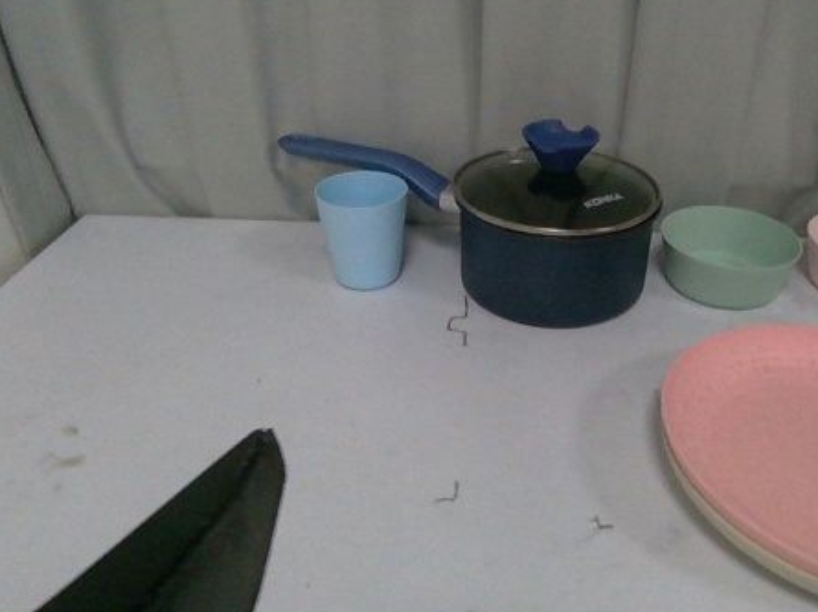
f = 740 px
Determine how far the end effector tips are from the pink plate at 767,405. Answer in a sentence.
Distance is 17.3 inches.
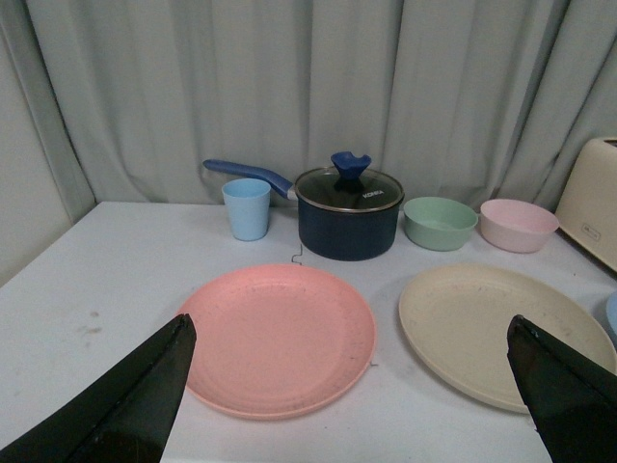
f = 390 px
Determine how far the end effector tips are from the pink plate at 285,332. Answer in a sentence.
Distance is 14.3 inches.
